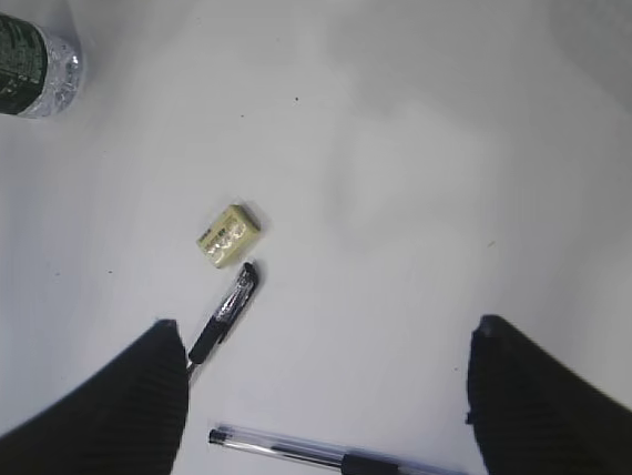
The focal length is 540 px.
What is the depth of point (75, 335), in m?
0.367
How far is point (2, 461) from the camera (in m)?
0.068
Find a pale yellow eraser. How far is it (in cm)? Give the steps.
Location: (232, 233)
Edge pixels: (208, 257), (249, 216)
Apparent size = sqrt((249 - 208)**2 + (257 - 216)**2) = 58 px
Real size ~ 3.4 cm
Distance from the camera = focal length * real size / apparent size = 540 * 3.4 / 58 = 31.7 cm
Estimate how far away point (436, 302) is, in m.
0.281
